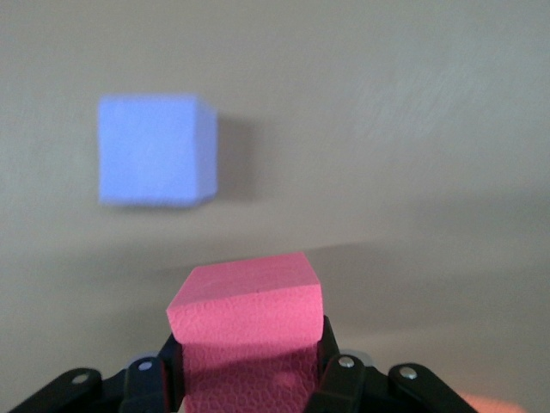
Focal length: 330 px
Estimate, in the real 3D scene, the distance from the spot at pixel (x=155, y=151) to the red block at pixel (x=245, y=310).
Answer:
0.094 m
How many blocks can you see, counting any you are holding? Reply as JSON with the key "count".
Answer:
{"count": 2}
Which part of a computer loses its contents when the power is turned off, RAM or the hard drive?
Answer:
RAM
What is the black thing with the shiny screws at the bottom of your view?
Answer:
A gripper
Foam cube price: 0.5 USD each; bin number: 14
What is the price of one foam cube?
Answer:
Each foam cube costs 0.5 USD.
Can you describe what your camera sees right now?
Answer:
A pink block is between the black jaws of my gripper at the bottom of the view. A blue block sits by itself further up on a plain grey surface, and soft shadows fall across it.
